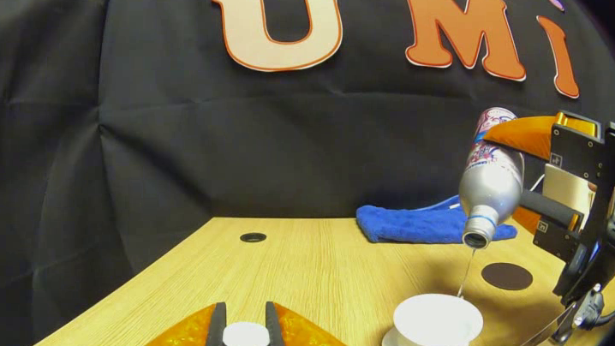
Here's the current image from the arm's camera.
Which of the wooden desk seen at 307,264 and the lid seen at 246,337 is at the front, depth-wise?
The lid, it seems.

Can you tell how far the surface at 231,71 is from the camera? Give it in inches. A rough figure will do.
Depth: 23 inches.

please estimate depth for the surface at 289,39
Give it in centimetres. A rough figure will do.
56 centimetres from the camera.

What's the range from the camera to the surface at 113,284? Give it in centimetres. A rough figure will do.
51 centimetres from the camera.

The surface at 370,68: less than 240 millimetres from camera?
No.

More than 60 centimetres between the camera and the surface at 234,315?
No.

